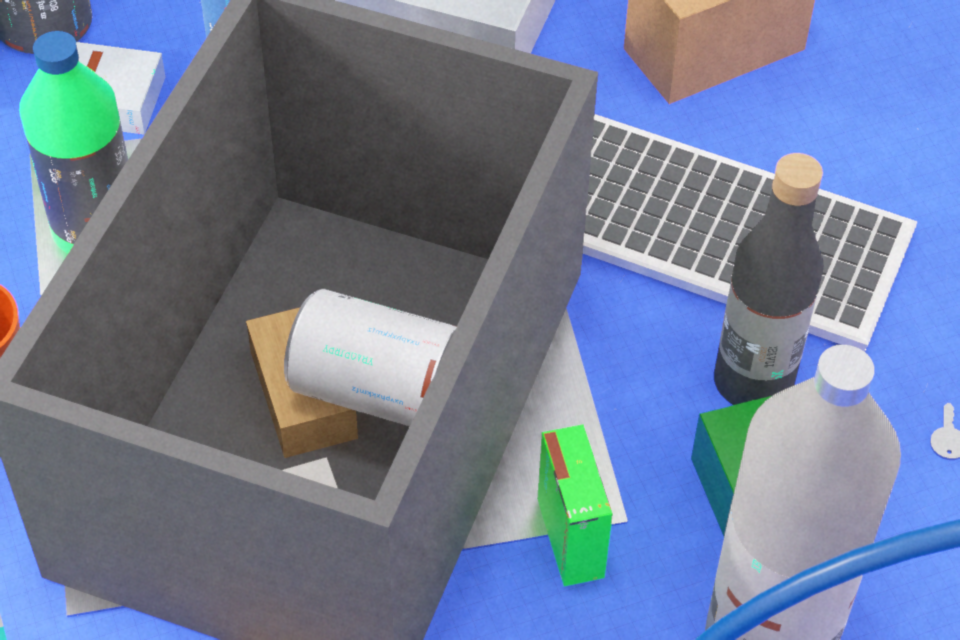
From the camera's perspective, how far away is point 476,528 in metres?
1.339

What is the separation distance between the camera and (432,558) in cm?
123.5

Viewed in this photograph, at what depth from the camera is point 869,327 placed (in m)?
1.431

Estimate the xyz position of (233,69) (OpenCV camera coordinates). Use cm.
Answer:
(-17.1, -17.4, 134.2)

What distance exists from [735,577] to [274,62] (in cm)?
50.2

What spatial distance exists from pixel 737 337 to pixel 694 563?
16.0cm

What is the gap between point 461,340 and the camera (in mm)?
1163

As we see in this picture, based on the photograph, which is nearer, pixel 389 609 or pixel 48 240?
pixel 389 609

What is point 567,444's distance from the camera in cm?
128.0

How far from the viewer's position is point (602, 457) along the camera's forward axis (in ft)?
4.514

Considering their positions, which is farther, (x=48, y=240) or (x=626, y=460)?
(x=48, y=240)

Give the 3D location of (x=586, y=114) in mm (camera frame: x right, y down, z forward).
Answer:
(72, -139, 1303)

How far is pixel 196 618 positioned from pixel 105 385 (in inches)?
6.53

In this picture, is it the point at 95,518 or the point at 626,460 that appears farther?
the point at 626,460

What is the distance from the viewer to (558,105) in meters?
1.319

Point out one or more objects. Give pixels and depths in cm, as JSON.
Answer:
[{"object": "bottle", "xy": [71, 136], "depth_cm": 137.1}]

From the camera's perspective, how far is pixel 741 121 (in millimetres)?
1578

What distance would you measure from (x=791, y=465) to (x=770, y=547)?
7.4 centimetres
